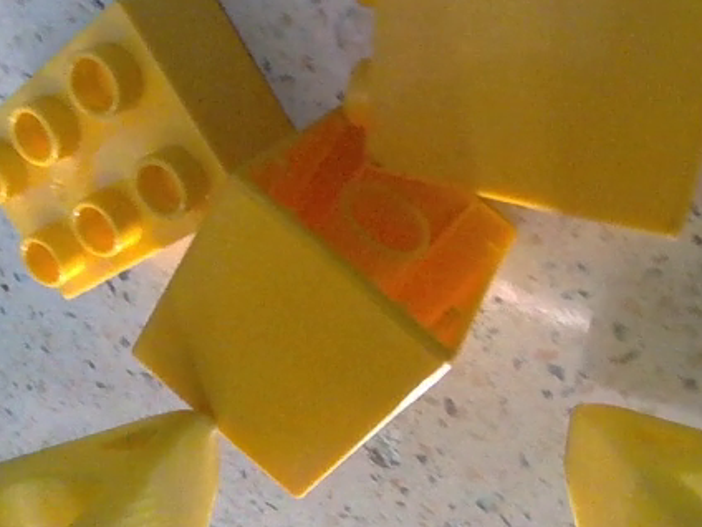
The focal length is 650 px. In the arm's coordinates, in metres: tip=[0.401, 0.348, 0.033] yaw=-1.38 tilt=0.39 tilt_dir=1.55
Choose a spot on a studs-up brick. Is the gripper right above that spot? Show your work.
Studs-up brick: pixel (113, 148)
Where the gripper would land: (433, 357)
Offset right in the image ≈ -0.042 m
Offset up in the image ≈ 0.039 m
Image right, in the arm's axes = (cos(yaw), sin(yaw)) = (cos(-1.38), sin(-1.38)) = (0.190, -0.982)
Image up, in the arm's axes = (-sin(yaw), cos(yaw)) = (0.982, 0.190)
Move = offset right × image right + offset up × image up = -0.042 × (0.190, -0.982) + 0.039 × (0.982, 0.190) = (0.030, 0.049) m
Target = tip + move = (0.401, 0.348) + (0.030, 0.049) = (0.431, 0.397) m
Distance to move = √(0.030² + 0.049²) = 0.057 m
Lined up (within 0.02 m)? 0.057 ≥ 0.02, so no
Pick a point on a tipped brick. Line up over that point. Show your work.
Tipped brick: pixel (293, 355)
Where the gripper would land: (433, 357)
Offset right in the image ≈ -0.010 m
Offset up in the image ≈ 0.017 m
Image right, in the arm's axes = (cos(yaw), sin(yaw)) = (cos(-1.38), sin(-1.38)) = (0.190, -0.982)
Image up, in the arm's axes = (-sin(yaw), cos(yaw)) = (0.982, 0.190)
Move = offset right × image right + offset up × image up = -0.010 × (0.190, -0.982) + 0.017 × (0.982, 0.190) = (0.015, 0.013) m
Target = tip + move = (0.401, 0.348) + (0.015, 0.013) = (0.416, 0.361) m
Distance to move = √(0.015² + 0.013²) = 0.01985 m
Lined up before moving (within 0.02 m)? 0.01985 < 0.02, so yes
